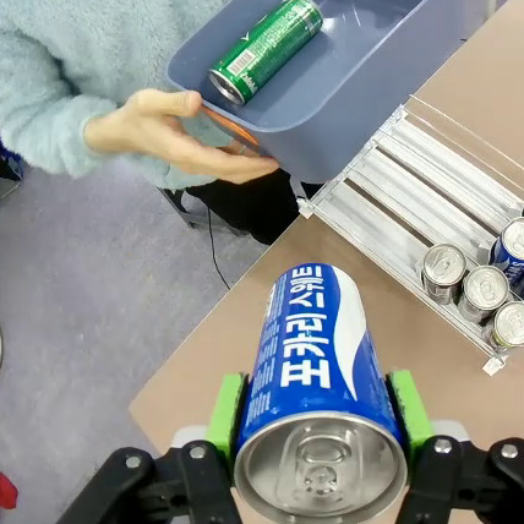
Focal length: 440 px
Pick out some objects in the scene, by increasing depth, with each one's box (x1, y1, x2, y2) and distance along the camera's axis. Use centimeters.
silver can: [458, 266, 509, 323]; 47.6 cm
silver can: [421, 244, 466, 305]; 49.6 cm

